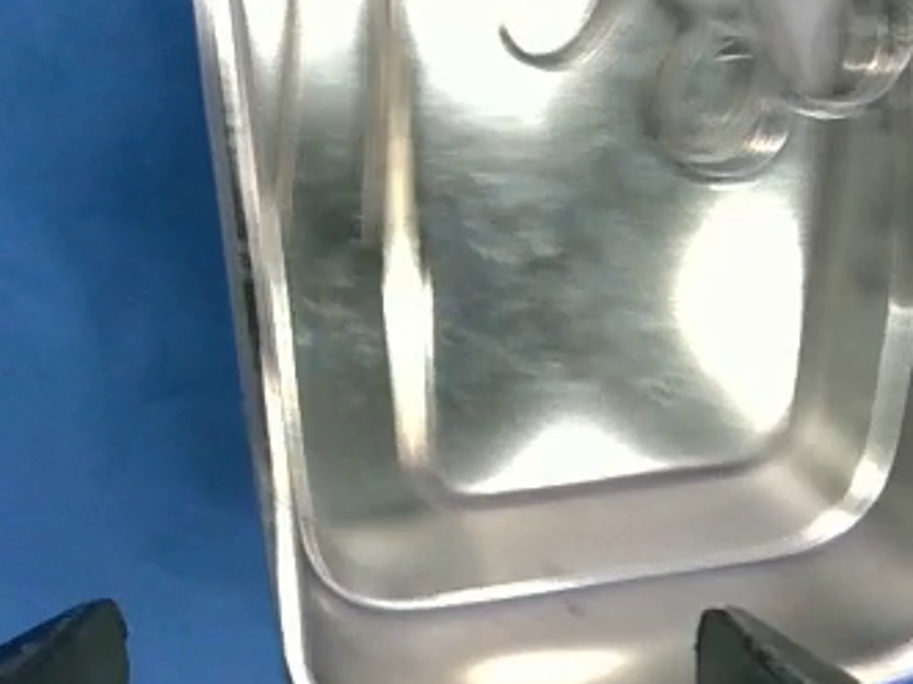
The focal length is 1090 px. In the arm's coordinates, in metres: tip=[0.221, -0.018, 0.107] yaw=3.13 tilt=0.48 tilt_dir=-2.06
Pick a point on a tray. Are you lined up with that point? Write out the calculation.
Tray: pixel (404, 671)
Spot straight below the gripper: (331, 390)
Error right in the image: about 0.011 m
Error up in the image: about -0.060 m
Image right, in the arm's axes = (cos(yaw), sin(yaw)) = (cos(3.13), sin(3.13)) = (-1.000, 0.012)
Image up, in the arm's axes = (-sin(yaw), cos(yaw)) = (-0.012, -1.000)
Move = error right * image right + error up * image up = 0.011 * (-1.000, 0.012) + (-0.060) * (-0.012, -1.000) = (-0.010, 0.060) m
Target = tip + move = (0.221, -0.018) + (-0.010, 0.060) = (0.211, 0.042) m
Distance to move = sqrt((-0.010)^2 + 0.060^2) = 0.061 m
Lined up (within 0.02 m)? 0.061 >= 0.02, so no
